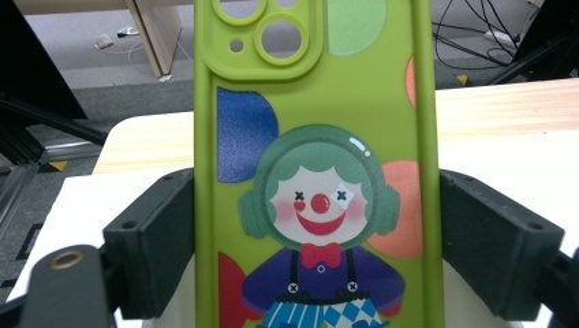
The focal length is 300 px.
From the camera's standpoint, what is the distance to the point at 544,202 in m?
0.208

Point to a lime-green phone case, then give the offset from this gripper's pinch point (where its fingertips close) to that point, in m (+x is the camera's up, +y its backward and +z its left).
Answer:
[314, 164], offset (0.006, 0.028, 0.003)

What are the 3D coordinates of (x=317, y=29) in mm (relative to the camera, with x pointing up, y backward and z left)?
(39, -85, -9)

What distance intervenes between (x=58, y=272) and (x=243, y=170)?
0.047m

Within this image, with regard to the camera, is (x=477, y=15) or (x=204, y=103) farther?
(x=477, y=15)

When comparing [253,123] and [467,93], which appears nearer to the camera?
[253,123]

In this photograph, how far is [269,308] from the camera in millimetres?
85

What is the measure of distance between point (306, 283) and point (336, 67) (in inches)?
2.48

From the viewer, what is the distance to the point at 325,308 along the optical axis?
8.5 cm

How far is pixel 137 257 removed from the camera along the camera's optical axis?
2.37 inches

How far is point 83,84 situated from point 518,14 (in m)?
2.569

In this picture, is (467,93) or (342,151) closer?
(342,151)

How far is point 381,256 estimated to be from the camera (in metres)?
0.084

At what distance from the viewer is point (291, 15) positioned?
8.7cm

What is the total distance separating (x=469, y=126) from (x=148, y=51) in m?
1.535

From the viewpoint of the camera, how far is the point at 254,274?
0.278 ft

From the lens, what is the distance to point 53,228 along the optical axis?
0.660 ft

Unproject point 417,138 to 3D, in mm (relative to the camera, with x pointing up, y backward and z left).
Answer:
(7, -85, -37)
